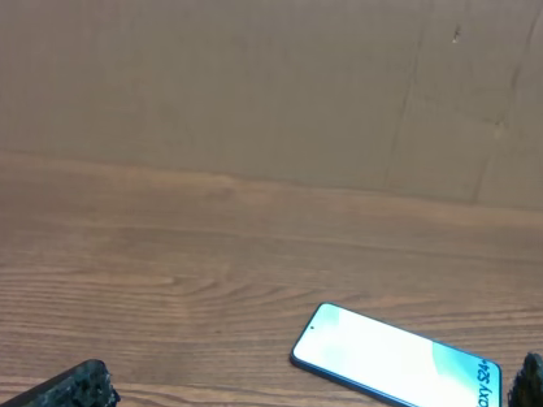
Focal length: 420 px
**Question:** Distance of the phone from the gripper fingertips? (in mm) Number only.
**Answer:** 251

